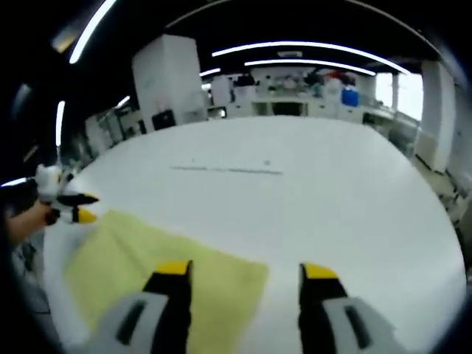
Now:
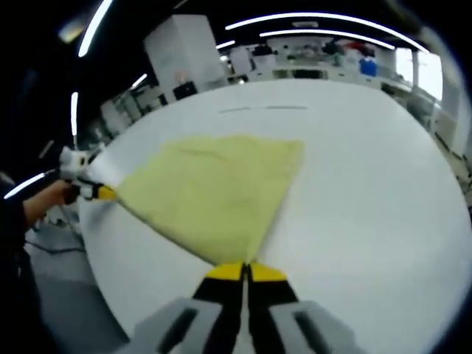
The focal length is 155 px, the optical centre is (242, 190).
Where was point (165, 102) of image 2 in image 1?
[144, 130]
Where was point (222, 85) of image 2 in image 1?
[200, 118]
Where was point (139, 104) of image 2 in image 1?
[122, 125]
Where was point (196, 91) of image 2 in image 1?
[174, 122]
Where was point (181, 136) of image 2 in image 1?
[126, 202]
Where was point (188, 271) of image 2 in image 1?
out of view
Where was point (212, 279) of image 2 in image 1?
on the gripper
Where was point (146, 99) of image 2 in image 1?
[128, 122]
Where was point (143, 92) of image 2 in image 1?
[127, 113]
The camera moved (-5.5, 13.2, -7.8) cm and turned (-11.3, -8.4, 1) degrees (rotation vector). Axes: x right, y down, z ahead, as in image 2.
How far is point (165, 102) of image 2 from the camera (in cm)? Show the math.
In image 1: (144, 130)
Lens distortion: too large to triangulate
Depth by eye ≈ 267.7 cm
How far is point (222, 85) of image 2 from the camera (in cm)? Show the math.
In image 1: (200, 118)
Lens distortion: too large to triangulate
Depth by eye ≈ 251.8 cm
